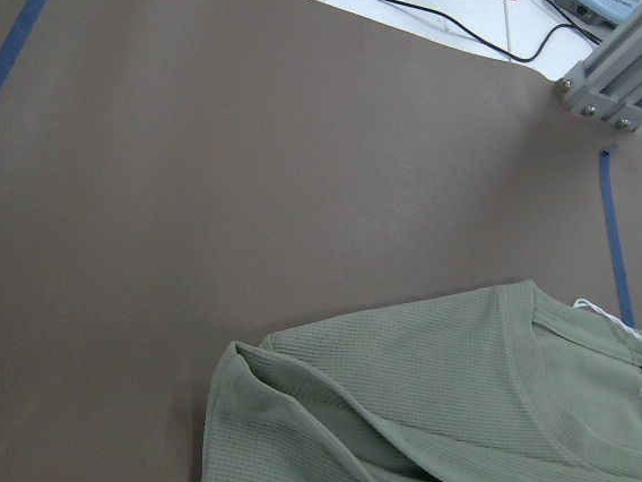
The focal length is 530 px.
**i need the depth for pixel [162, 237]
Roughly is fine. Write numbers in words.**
Two hundred sixty-seven millimetres

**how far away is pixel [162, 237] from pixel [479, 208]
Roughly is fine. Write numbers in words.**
One hundred ninety-nine millimetres

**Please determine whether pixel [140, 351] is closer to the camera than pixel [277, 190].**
Yep

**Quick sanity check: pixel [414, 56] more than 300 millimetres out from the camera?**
Yep

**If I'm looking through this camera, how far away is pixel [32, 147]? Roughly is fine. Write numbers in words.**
Two hundred sixty-seven millimetres

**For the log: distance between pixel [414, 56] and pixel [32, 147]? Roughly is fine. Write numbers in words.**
Two hundred sixty-one millimetres

